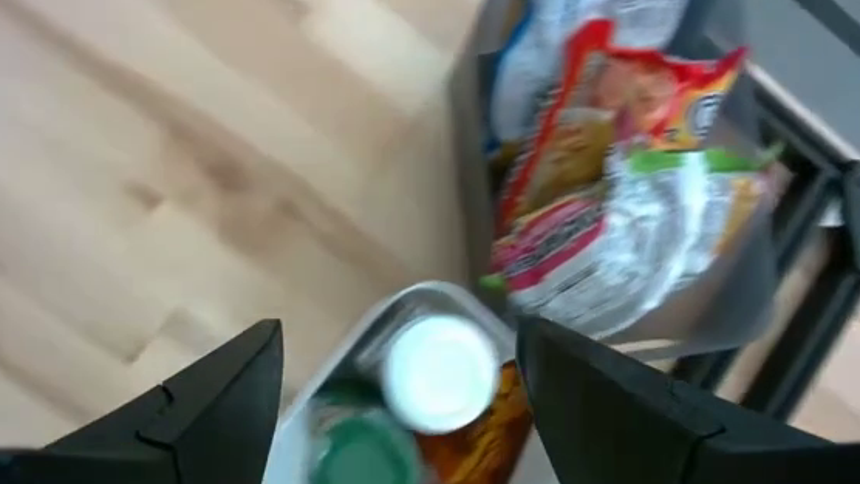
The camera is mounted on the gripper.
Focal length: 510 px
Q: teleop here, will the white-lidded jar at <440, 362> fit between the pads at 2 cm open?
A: no
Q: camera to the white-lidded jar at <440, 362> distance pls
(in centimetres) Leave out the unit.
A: 20
